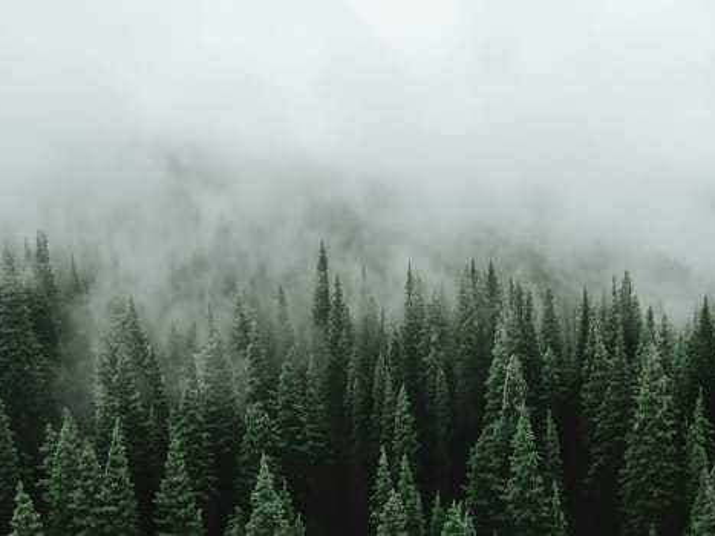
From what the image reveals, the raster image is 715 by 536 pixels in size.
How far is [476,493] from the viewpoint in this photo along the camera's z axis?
251 feet

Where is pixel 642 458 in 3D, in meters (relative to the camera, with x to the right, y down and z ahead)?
(21.78, 14.59, 71.34)

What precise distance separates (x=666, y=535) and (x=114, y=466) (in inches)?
1678

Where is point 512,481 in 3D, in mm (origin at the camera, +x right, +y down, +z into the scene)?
(11825, 16329, 71628)

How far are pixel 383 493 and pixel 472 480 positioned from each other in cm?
744

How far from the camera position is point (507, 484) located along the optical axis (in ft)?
237

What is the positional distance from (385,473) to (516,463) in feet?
38.2

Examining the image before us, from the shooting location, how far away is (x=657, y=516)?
71547 millimetres

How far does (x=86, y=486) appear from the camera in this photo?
69612 millimetres

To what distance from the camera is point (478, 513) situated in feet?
252

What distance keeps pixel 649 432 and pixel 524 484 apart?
1028 centimetres

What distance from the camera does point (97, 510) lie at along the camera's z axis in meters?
68.7

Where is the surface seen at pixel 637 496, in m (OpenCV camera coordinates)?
(21.84, 17.85, 72.71)

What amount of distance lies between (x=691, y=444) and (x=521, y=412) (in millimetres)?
13393

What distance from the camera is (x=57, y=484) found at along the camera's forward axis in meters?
71.3

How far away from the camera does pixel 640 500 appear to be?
236 feet

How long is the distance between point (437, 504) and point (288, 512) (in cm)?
1264

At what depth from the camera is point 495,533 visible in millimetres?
74349
